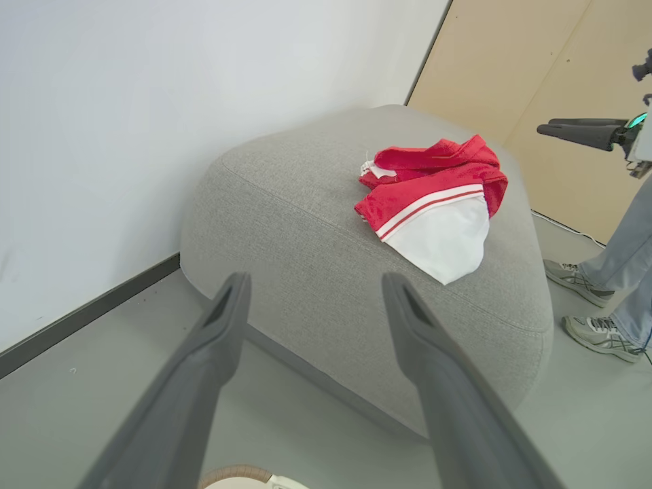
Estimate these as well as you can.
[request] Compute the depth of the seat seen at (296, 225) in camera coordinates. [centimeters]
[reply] It's 42.5 centimeters away.
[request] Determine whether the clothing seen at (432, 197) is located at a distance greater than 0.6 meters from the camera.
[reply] No.
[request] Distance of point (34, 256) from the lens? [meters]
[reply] Close to 0.404 meters.
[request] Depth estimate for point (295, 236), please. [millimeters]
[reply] The camera is 426 millimeters from point (295, 236).
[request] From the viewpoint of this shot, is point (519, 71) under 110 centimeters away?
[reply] No.
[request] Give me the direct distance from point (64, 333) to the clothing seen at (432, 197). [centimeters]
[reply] Around 58.0 centimeters.
